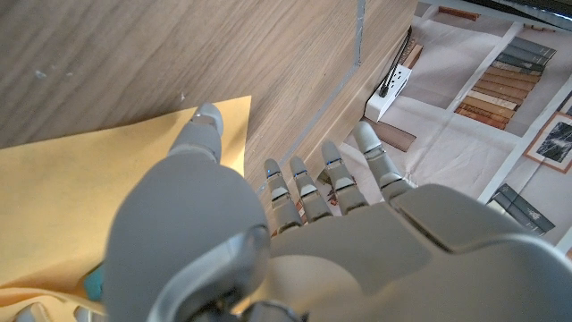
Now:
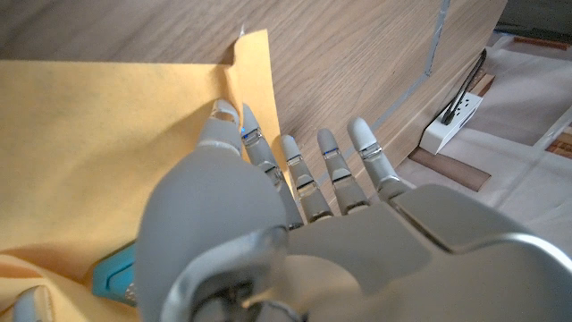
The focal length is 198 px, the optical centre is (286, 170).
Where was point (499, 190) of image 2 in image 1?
[421, 148]
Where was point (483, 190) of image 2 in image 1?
[410, 150]
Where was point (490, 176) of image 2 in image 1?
[415, 138]
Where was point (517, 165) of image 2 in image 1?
[435, 126]
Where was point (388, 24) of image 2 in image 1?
[310, 45]
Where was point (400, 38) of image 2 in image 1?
[324, 50]
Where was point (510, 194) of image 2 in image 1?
[428, 151]
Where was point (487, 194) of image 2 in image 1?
[412, 153]
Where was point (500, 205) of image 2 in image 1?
[421, 161]
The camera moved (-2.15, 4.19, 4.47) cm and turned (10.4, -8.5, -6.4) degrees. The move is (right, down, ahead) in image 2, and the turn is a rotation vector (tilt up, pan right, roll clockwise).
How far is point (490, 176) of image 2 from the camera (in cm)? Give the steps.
Match in image 1: (415, 138)
Lens distortion: small
Corrected for the turn = (415, 138) rotated by (-10.4, 8.5, 6.4) degrees = (462, 190)
Parallax in x = 462 - 490 = -28 px
Pixels from centre = 462 - 286 = 176 px
Depth = (focal length · move right - pixels from centre · move ahead) / parallax = (198 · (-2.15) - 176 · 4.47) / (-28) = (-425.7 - 786.72) / (-28) = -1212.42 / (-28) = 43.3 cm
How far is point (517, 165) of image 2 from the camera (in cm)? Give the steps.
Match in image 1: (435, 126)
Lens distortion: small
Corrected for the turn = (435, 126) rotated by (-10.4, 8.5, 6.4) degrees = (486, 180)
Parallax in x = 486 - 517 = -31 px
Pixels from centre = 486 - 286 = 200 px
Depth = (focal length · move right - pixels from centre · move ahead) / parallax = (198 · (-2.15) - 200 · 4.47) / (-31) = (-425.7 - 894) / (-31) = -1319.7 / (-31) = 42.6 cm
